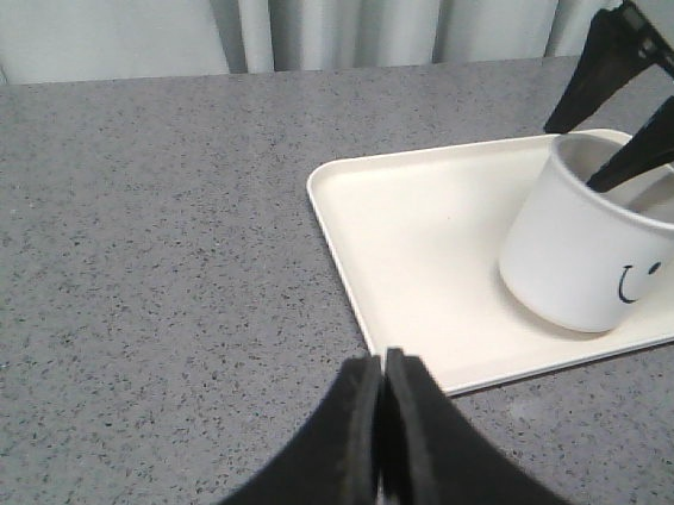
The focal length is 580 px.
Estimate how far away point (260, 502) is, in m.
0.067
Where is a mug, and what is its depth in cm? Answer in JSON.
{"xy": [584, 253], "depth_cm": 30.9}
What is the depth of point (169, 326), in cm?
33.9
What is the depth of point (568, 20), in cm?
65.2
